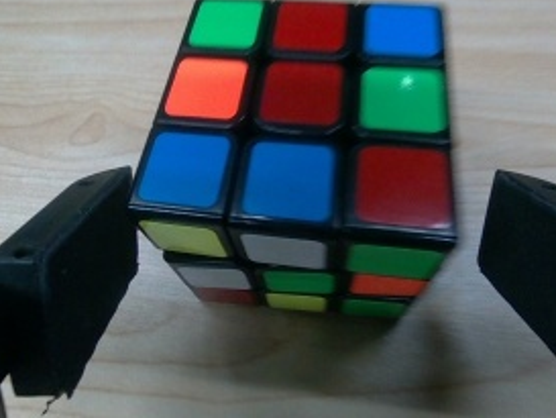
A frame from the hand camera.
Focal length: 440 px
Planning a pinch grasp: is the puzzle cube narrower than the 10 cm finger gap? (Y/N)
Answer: Y
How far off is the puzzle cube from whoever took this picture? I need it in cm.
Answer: 7.7
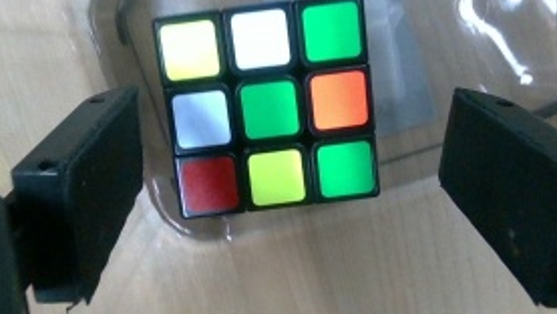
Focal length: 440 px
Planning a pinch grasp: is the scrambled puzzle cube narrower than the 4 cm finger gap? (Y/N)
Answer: N
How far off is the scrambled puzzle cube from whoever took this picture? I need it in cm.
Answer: 11.5
